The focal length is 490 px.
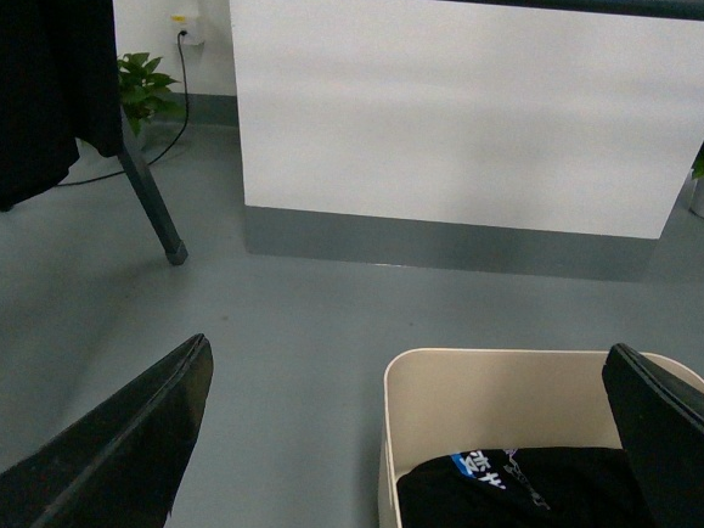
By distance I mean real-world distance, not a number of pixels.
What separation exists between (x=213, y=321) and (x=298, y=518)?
1.393 ft

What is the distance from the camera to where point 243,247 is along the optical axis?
1.157m

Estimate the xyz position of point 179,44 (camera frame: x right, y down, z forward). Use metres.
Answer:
(-0.556, -0.707, 1.563)

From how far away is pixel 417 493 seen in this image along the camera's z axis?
59.6 cm

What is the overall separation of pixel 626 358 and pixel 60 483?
0.313ft

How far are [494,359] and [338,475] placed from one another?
27.1cm

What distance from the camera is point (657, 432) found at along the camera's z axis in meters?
0.083

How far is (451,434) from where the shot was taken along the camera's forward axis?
2.081ft

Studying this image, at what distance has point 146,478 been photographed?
0.077 meters

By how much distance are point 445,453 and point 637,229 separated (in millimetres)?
718

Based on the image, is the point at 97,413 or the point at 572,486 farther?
the point at 572,486

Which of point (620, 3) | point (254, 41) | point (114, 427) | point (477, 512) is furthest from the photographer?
point (254, 41)

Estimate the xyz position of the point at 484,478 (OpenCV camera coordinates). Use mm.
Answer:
(168, 272, 608)

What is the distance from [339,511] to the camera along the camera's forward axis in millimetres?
616

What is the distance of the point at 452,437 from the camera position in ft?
2.090

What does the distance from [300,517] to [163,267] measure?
657 millimetres

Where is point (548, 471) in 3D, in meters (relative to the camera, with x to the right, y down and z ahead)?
(0.250, 0.263, 0.607)

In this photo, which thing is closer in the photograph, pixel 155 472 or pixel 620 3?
pixel 155 472

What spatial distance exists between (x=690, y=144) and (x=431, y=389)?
76.5cm

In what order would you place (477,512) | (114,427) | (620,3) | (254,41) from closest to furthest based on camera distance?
(114,427) → (620,3) → (477,512) → (254,41)

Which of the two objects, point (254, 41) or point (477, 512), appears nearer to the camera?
point (477, 512)

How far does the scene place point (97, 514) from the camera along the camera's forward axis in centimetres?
6.5

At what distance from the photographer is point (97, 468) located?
6.5 cm
